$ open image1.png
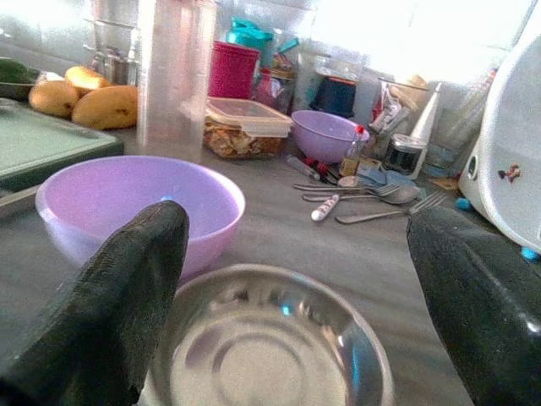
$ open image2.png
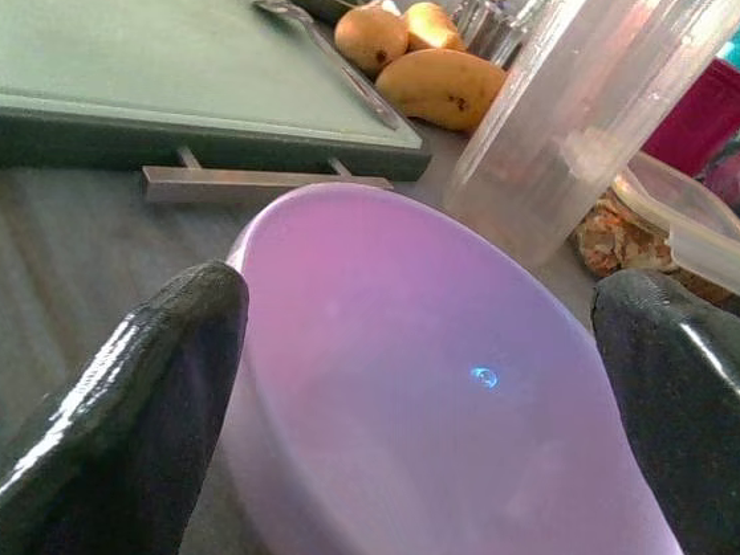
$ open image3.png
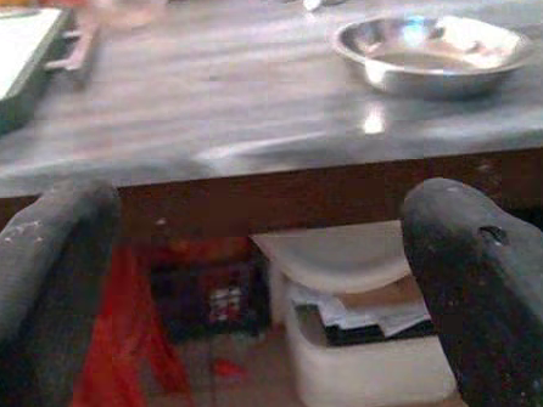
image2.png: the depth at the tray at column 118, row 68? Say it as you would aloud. Two hundred sixty-one millimetres.
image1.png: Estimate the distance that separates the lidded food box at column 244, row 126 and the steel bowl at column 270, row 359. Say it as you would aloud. Three hundred forty-two millimetres.
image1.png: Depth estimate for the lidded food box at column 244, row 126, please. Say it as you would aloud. Four hundred seventy-nine millimetres.
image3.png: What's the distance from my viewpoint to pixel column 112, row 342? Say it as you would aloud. Five hundred thirty-one millimetres.
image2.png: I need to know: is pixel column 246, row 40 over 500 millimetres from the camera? No.
